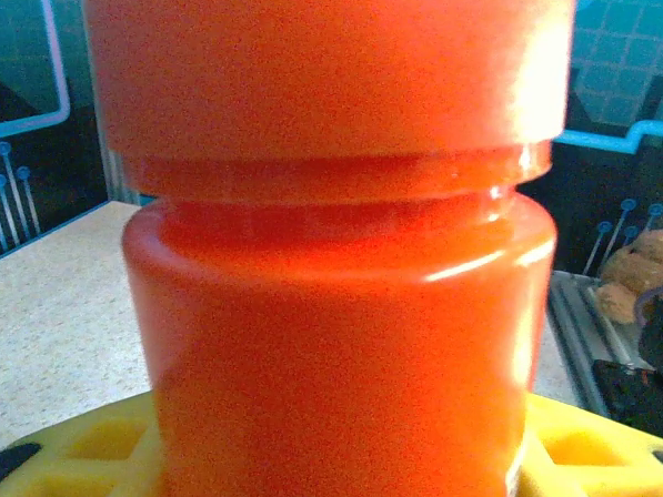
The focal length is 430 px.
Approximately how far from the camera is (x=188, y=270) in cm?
4.6

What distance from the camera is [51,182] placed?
645mm

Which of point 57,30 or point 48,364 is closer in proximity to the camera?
point 48,364

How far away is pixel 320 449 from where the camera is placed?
48mm

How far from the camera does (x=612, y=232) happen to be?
621 millimetres

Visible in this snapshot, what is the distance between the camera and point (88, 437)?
0.217 ft

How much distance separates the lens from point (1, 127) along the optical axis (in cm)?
55.3

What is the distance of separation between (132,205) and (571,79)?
691 mm

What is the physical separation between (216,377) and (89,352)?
456 mm

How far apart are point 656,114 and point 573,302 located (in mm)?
266

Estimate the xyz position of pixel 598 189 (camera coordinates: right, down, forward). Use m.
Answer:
(0.377, -0.084, 0.601)

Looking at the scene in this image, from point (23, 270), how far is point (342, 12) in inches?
25.11

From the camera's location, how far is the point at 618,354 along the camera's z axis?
504 millimetres

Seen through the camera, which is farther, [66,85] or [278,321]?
[66,85]

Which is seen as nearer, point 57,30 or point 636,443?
point 636,443

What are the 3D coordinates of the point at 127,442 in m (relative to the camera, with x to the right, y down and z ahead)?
(-0.033, 0.031, 0.069)

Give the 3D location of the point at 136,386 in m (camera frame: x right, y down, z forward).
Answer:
(-0.181, 0.128, 0.400)

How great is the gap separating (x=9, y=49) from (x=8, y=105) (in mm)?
69

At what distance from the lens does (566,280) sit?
65.0 centimetres

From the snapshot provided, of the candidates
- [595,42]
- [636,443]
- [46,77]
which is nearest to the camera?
[636,443]

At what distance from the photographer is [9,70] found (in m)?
0.549

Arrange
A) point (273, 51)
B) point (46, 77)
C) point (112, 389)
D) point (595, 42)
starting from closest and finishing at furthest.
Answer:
point (273, 51) < point (112, 389) < point (595, 42) < point (46, 77)
